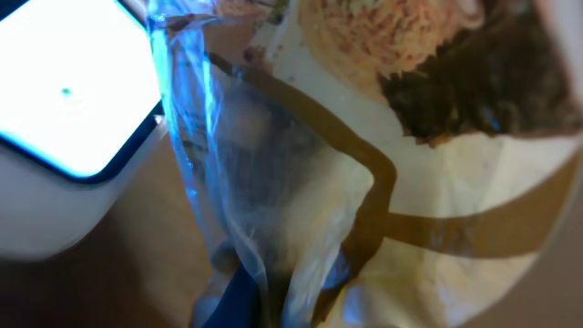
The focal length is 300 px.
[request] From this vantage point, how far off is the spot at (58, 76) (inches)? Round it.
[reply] Approximately 5 inches.
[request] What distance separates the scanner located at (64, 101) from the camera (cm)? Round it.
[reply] Approximately 12 centimetres.
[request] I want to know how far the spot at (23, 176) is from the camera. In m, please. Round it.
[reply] Approximately 0.11 metres.
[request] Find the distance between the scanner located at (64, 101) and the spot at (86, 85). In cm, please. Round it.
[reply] Approximately 1 centimetre.
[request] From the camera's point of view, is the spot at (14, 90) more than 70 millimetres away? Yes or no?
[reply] Yes.
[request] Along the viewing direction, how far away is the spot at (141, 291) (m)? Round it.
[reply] Approximately 0.19 metres.
